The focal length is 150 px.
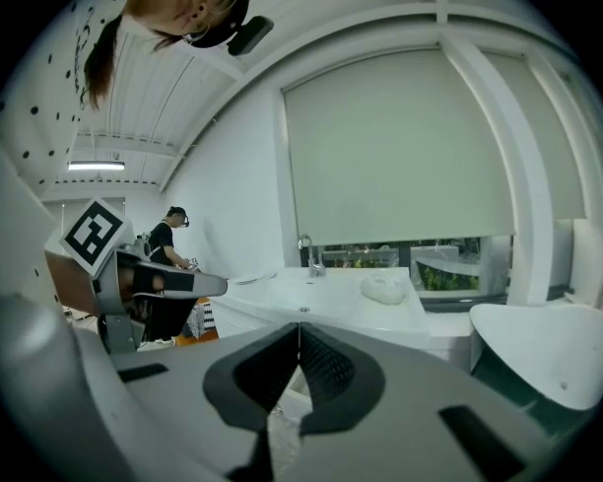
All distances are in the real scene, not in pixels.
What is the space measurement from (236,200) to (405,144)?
1378 millimetres

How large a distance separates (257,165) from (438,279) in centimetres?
205.6

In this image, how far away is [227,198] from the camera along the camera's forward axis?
1361 mm

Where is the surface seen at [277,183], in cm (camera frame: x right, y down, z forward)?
(-17.6, -41.7, 103.6)

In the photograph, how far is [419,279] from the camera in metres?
1.331

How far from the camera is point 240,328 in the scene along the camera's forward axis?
628 millimetres

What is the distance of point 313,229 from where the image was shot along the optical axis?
1106 millimetres

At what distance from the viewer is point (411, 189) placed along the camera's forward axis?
0.742 meters

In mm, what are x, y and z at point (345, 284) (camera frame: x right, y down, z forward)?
(218, 215, 704)

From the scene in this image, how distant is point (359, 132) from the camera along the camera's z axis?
85.6 centimetres

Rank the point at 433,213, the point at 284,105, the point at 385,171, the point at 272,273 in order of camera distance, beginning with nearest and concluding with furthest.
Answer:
the point at 433,213 → the point at 385,171 → the point at 272,273 → the point at 284,105

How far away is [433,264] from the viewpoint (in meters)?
1.235

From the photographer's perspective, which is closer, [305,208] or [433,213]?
[433,213]

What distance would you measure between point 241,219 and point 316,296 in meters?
0.952

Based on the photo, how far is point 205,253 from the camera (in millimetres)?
1705

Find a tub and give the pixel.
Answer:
(546, 359)

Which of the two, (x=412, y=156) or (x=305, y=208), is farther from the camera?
(x=305, y=208)

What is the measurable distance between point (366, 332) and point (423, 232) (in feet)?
2.482
